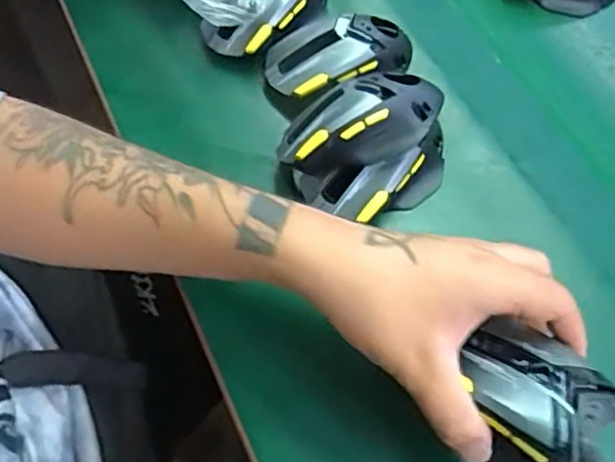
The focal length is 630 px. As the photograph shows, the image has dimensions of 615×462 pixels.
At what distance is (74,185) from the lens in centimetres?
35.2

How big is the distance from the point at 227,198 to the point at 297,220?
0.040 m

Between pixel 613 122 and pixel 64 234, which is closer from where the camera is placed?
pixel 64 234

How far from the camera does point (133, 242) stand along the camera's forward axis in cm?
35.6

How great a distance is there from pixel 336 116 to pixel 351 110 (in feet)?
0.037

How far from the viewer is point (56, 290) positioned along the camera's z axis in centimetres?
55.5

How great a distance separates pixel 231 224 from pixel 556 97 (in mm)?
299

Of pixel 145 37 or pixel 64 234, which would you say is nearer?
pixel 64 234

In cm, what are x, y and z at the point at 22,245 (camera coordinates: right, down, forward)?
(-17.1, 0.6, 38.7)

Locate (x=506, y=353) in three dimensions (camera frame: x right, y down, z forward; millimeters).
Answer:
(103, 60, 339)

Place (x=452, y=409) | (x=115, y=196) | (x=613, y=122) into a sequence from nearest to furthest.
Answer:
(x=452, y=409) < (x=115, y=196) < (x=613, y=122)

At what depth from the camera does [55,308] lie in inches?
21.86

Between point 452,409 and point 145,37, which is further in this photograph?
point 145,37

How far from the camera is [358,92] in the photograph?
1.365 feet

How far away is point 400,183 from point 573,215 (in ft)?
0.420

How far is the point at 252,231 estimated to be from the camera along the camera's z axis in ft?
1.090

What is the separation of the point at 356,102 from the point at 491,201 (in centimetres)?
12.3

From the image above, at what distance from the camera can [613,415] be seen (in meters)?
0.311

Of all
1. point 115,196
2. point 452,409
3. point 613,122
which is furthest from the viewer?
point 613,122

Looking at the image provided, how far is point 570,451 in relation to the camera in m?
0.302

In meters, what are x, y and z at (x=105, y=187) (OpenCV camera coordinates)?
(-0.112, -0.026, 0.352)

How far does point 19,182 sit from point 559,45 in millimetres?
428

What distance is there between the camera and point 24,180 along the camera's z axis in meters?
0.354
